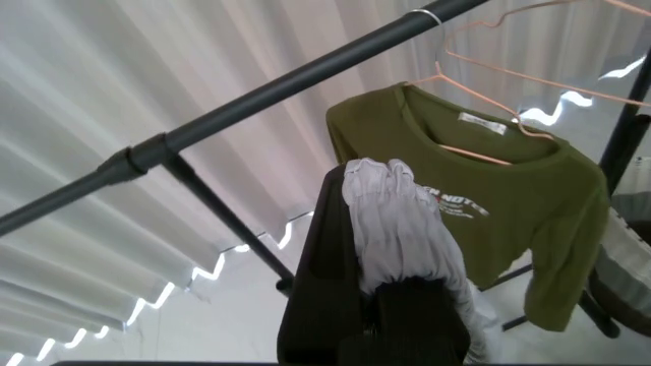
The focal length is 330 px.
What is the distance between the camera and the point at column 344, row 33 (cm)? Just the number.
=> 105.5
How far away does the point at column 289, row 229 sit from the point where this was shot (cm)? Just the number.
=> 164.1
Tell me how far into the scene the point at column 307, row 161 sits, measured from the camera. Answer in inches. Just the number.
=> 55.8
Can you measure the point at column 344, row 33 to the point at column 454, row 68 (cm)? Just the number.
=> 45.9
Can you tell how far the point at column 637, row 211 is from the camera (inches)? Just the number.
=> 38.2
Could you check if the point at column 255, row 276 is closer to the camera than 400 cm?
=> Yes.
